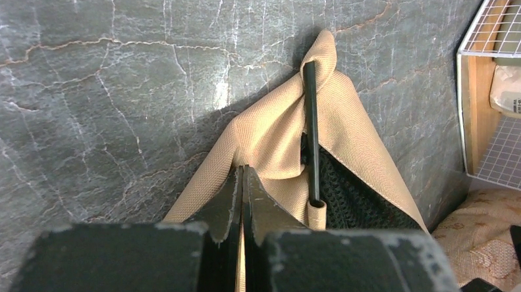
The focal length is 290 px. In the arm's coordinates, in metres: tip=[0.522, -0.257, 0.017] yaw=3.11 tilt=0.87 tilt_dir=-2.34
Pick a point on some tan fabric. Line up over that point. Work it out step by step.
Tan fabric: at (471, 234)
Going straight down, the gripper lands at: (236, 170)
Offset right in the picture ≈ 0.378 m
Offset up in the picture ≈ -0.180 m
Picture right, in the arm's axes = (cos(yaw), sin(yaw)) = (cos(3.11), sin(3.11)) = (-1.000, 0.032)
Picture up, in the arm's axes = (-sin(yaw), cos(yaw)) = (-0.032, -1.000)
Move = offset right * picture right + offset up * picture up = 0.378 * (-1.000, 0.032) + (-0.180) * (-0.032, -1.000) = (-0.372, 0.192) m
Goal = tip + move = (0.522, -0.257) + (-0.372, 0.192) = (0.150, -0.065) m
Distance to move = sqrt((-0.372)^2 + 0.192^2) = 0.419 m
Lined up before moving (within 0.02 m)? 0.419 >= 0.02, so no
